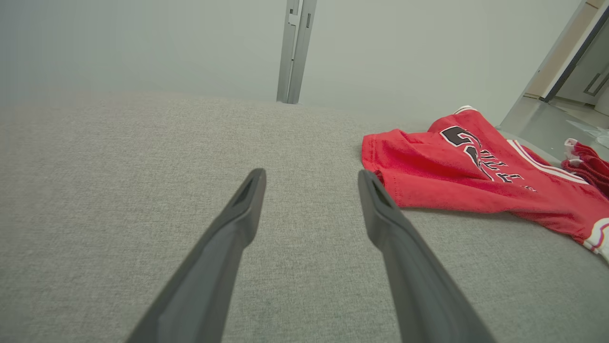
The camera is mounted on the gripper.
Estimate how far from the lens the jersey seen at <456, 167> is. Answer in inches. 11.0 in
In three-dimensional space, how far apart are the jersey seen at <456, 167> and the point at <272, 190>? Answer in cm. 22.4 cm
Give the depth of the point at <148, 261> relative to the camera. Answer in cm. 16.0 cm
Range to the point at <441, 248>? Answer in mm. 214 mm
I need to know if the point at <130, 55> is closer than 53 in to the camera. yes
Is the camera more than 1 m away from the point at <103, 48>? no
